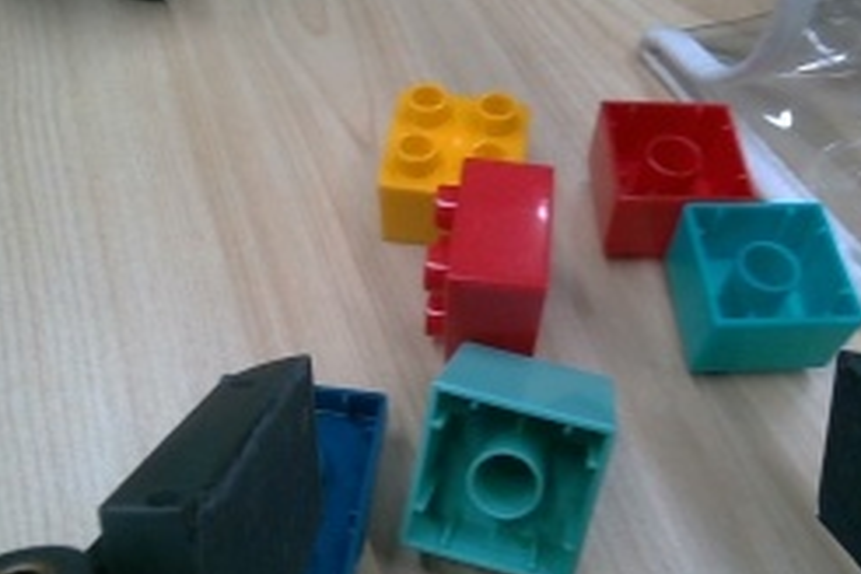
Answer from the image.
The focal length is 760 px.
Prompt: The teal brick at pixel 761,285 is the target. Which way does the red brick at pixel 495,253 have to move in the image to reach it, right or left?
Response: right

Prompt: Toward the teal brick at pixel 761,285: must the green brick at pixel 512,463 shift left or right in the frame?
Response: right

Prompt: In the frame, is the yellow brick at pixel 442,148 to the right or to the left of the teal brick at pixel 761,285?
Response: left

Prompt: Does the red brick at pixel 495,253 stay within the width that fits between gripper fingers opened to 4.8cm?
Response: yes

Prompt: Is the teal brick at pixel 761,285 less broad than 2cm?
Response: no

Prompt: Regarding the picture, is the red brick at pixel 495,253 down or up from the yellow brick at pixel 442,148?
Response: down

